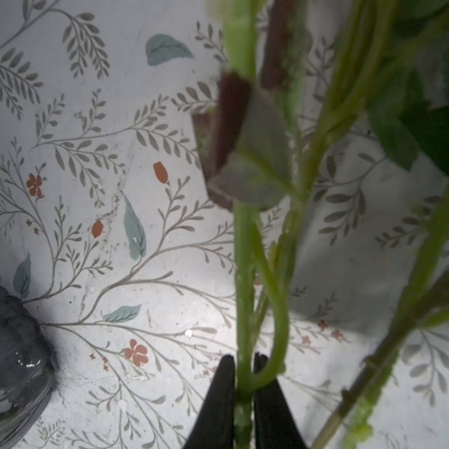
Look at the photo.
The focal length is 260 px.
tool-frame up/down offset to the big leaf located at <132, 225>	up: 1.1 inches
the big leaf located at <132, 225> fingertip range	3.3 inches
